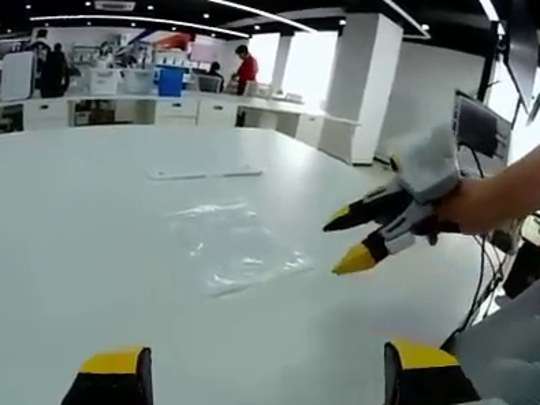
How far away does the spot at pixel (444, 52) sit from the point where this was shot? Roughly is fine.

143 in

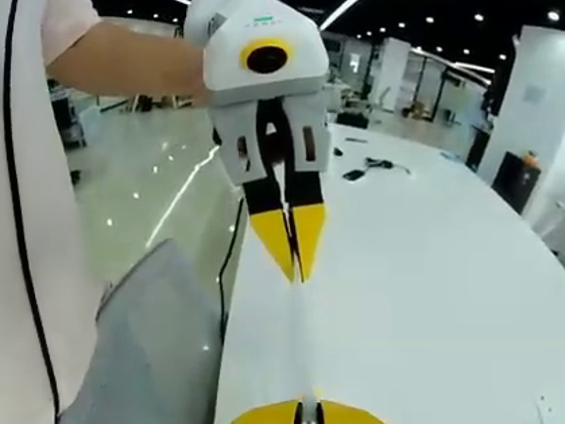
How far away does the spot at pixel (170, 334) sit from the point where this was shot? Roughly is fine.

13 in

